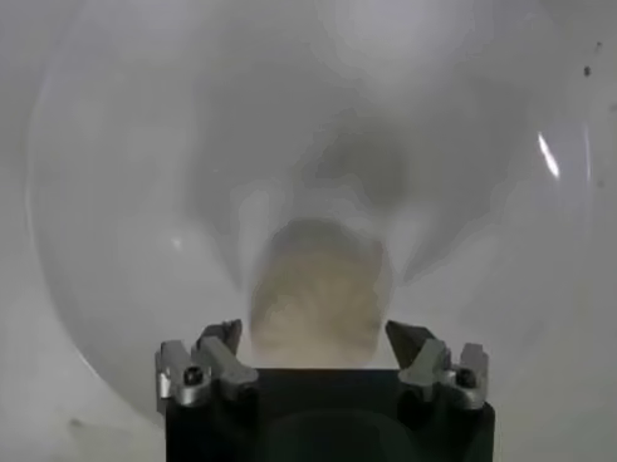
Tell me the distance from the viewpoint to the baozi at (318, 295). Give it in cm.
Approximately 25.0 cm
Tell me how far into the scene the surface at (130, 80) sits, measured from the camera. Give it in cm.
Approximately 21.7 cm
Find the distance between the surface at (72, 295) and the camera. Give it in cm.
Approximately 23.9 cm
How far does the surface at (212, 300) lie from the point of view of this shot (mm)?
Approximately 250 mm
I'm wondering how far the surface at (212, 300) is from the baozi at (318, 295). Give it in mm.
Approximately 64 mm
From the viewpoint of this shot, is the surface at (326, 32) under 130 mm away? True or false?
False
